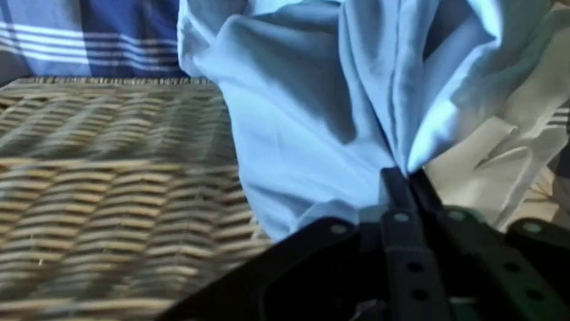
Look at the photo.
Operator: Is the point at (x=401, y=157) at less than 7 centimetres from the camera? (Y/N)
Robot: N
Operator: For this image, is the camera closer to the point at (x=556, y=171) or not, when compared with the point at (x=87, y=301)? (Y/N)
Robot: N
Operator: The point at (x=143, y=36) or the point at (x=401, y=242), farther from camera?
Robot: The point at (x=143, y=36)
